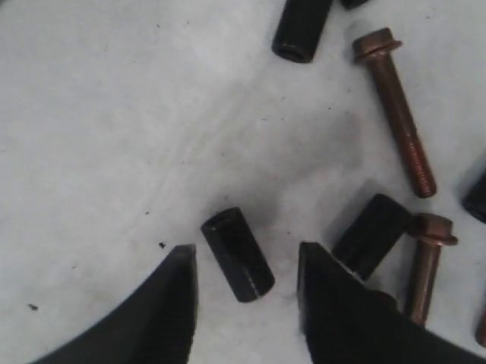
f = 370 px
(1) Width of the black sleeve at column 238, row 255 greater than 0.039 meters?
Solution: No
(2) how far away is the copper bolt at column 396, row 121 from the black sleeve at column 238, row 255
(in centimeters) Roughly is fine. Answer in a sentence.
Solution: Taking depth into account, the black sleeve at column 238, row 255 and the copper bolt at column 396, row 121 are 8 centimeters apart.
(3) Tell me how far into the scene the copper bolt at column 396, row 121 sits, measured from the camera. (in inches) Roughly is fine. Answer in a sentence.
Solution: Measured from the camera, the copper bolt at column 396, row 121 is 6 inches away.
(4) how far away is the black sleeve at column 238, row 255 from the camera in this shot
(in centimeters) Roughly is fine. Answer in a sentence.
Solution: The camera is separated from the black sleeve at column 238, row 255 by 13 centimeters.
